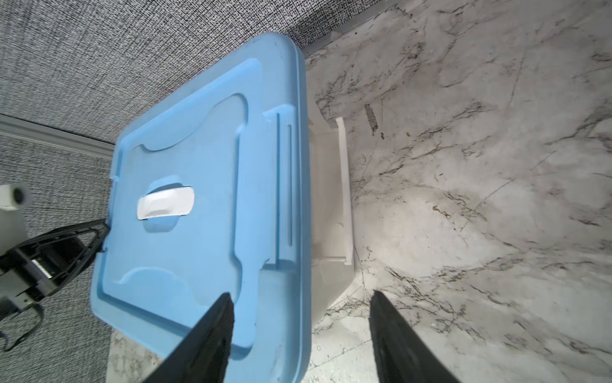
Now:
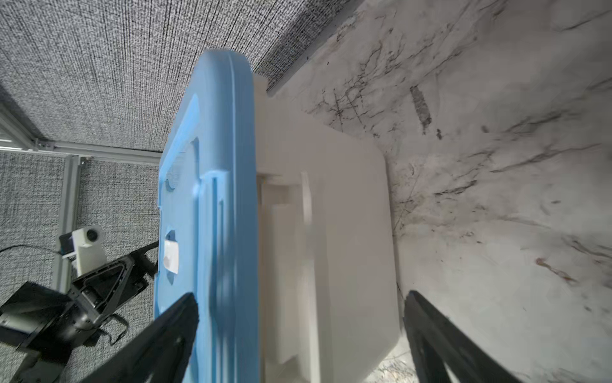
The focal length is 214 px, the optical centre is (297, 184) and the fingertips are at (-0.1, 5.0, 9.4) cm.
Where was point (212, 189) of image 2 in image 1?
[277, 121]
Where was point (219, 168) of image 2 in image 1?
[290, 103]
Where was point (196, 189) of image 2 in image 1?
[240, 129]
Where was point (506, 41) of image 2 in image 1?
[418, 87]
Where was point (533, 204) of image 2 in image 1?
[431, 176]
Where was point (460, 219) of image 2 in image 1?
[394, 188]
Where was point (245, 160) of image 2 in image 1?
[304, 104]
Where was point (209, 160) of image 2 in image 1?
[282, 97]
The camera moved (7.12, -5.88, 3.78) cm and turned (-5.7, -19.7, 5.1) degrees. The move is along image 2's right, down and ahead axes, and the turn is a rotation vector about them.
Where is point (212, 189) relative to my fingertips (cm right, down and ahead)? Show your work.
Same point in image 1: (277, 121)
Lens distortion: small
Without the rotation = (277, 121) rotated by (5.7, 19.7, -5.1) degrees = (345, 94)
Disparity in x = 345 - 212 = 133 px
Pixels from centre = 345 - 297 = 48 px
Depth = (focal length · move right - pixels from centre · move ahead) / disparity = (214 · 7.12 - 48 · 3.78) / 133 = (1523.68 - 181.44) / 133 = 1342.24 / 133 = 10.1 cm
Right of the camera = (x - centre x) · depth / focal length = (212 - 297) · 10.1 / 214 = -4.0 cm
Down from the camera = (y - centre y) · depth / focal length = (189 - 184) · 10.1 / 214 = 0.2 cm
From the fingertips = (right, down, depth) - fingertips = (-4.0, 0.2, 10.1) - (-0.1, 5.0, 9.4) = (-3.9, -4.8, 0.7) cm
Between the fingers? no
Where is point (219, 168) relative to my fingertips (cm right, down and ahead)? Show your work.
Same point in image 1: (290, 103)
Lens distortion: small
Without the rotation = (290, 103) rotated by (5.7, 19.7, -5.1) degrees = (358, 71)
Disparity in x = 358 - 219 = 139 px
Pixels from centre = 358 - 297 = 61 px
Depth = (focal length · move right - pixels from centre · move ahead) / disparity = (214 · 7.12 - 61 · 3.78) / 139 = (1523.68 - 230.58) / 139 = 1293.1 / 139 = 9.3 cm
Right of the camera = (x - centre x) · depth / focal length = (219 - 297) · 9.3 / 214 = -3.4 cm
Down from the camera = (y - centre y) · depth / focal length = (168 - 184) · 9.3 / 214 = -0.7 cm
From the fingertips = (right, down, depth) - fingertips = (-3.4, -0.7, 9.3) - (-0.1, 5.0, 9.4) = (-3.3, -5.7, -0.1) cm
Between the fingers? no
